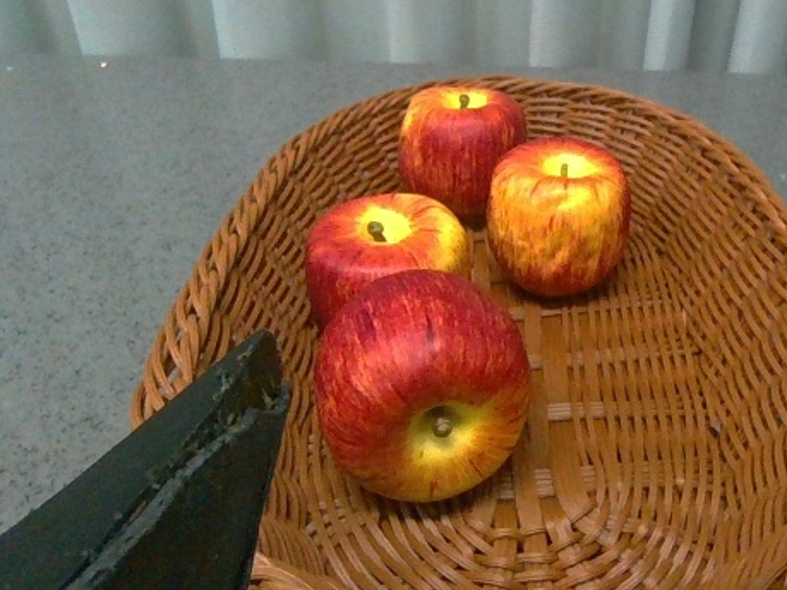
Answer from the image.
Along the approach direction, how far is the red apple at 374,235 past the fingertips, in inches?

5.8

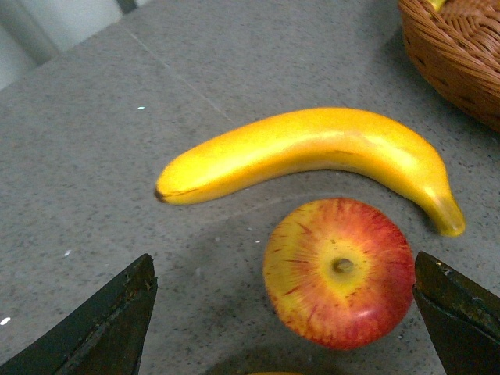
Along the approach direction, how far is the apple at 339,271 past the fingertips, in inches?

0.8

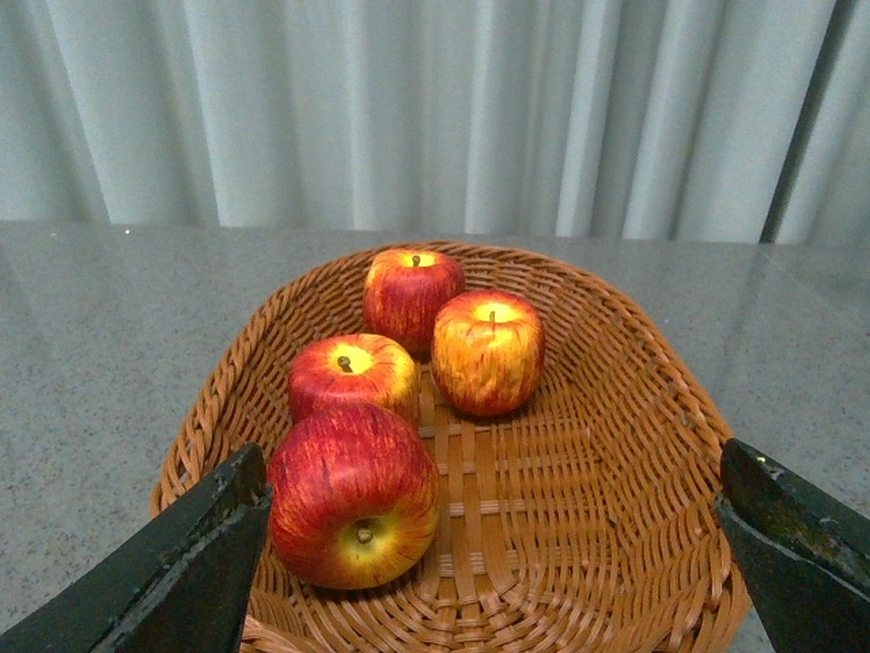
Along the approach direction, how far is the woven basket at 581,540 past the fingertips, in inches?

3.7

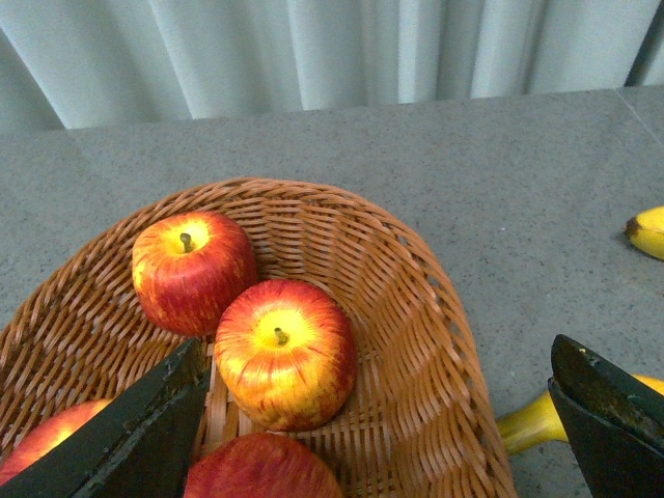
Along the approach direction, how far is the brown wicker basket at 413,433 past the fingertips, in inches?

1.9

